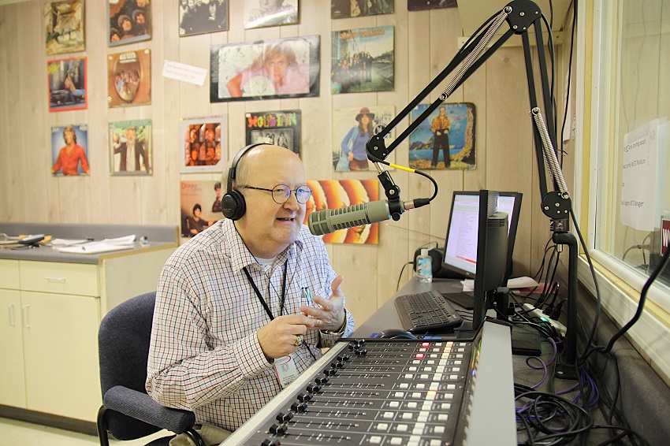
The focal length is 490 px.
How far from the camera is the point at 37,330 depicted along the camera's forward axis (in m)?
2.55

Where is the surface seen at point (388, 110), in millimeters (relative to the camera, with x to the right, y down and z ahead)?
(271, -563, 2443)

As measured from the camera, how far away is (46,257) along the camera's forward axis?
248 cm

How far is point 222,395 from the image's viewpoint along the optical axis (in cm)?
113

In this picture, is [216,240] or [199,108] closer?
[216,240]

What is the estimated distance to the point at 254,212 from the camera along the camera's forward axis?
4.21 feet

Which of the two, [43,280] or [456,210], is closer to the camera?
[456,210]

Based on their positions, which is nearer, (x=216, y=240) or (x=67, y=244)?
(x=216, y=240)

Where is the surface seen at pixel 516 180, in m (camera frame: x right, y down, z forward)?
(0.85, -0.20, 2.27)

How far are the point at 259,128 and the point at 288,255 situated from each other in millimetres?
1433

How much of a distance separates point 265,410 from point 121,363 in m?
0.82

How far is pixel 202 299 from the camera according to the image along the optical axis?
1.21 m

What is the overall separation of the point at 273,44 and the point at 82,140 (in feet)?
4.67

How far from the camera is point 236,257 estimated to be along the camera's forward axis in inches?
50.1

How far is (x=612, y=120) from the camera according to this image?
1.36 meters

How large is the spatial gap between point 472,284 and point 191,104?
6.16ft

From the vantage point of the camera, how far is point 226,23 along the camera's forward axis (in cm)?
270

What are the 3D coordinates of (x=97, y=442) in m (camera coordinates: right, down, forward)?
(-1.20, 1.11, 2.46)

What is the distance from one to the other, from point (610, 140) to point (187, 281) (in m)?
1.20

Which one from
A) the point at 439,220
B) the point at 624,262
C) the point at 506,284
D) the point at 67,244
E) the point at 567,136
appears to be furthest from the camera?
the point at 67,244

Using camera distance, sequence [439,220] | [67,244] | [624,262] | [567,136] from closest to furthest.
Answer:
[624,262] → [567,136] → [439,220] → [67,244]

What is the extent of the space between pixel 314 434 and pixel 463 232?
138 cm

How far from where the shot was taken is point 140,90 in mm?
2922
